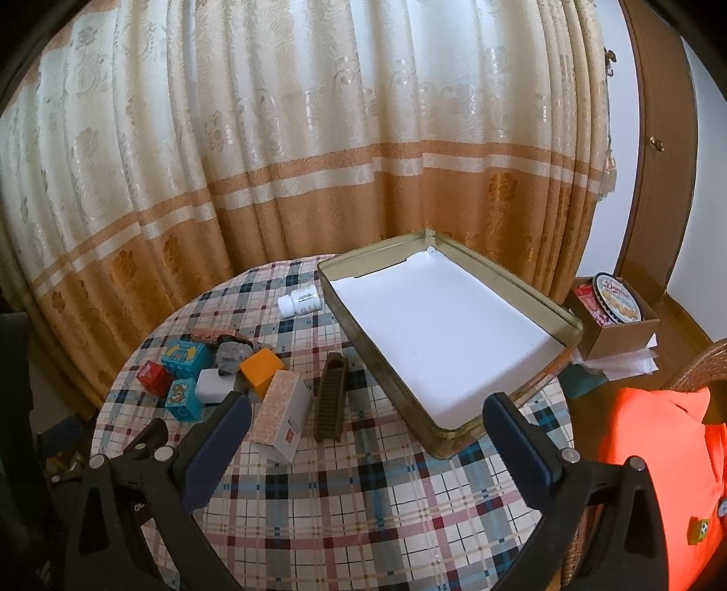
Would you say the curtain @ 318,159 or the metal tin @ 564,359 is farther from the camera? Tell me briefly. Looks like the curtain.
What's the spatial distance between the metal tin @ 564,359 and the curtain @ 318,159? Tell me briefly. roughly 18.5 inches
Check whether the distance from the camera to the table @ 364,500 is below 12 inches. yes
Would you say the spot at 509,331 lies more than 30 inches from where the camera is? no
